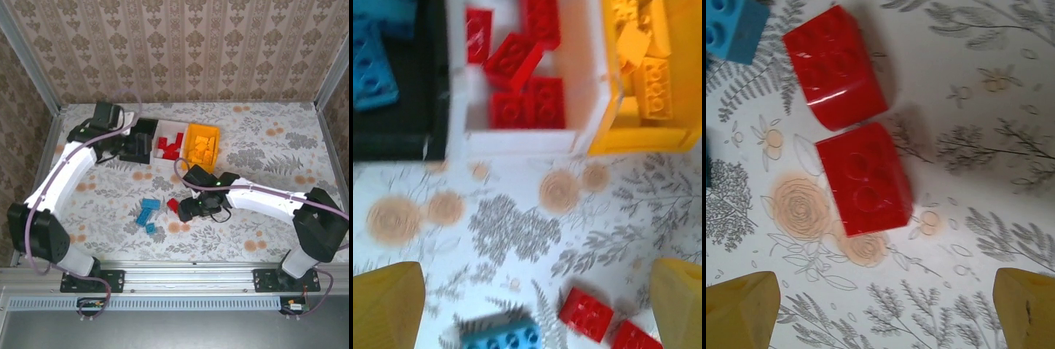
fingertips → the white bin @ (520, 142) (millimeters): 183
